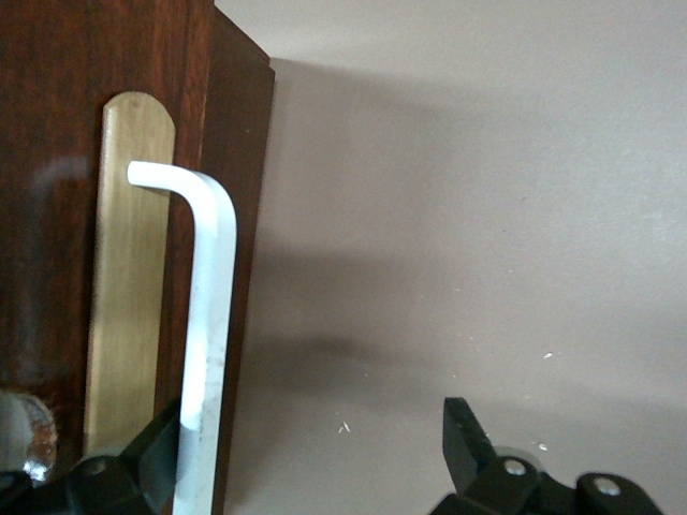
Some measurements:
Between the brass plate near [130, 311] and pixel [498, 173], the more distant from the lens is pixel [498, 173].
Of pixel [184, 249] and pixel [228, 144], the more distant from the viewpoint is pixel [228, 144].
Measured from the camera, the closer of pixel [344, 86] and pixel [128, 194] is pixel [128, 194].
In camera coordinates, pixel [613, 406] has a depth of 23.0 cm.
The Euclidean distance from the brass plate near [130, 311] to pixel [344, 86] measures 18.5 cm.
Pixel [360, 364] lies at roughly 27.0 cm from the camera.
